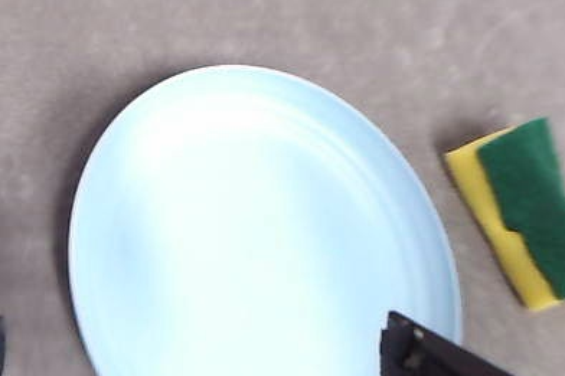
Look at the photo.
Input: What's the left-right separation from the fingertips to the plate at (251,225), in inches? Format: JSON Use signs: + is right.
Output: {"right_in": 1.1}
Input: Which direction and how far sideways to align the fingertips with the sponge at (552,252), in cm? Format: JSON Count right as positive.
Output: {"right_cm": 20.4}
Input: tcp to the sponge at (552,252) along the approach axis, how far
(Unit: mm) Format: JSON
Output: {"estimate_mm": 226}
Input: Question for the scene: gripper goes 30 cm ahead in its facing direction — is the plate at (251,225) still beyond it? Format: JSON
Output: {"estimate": false}
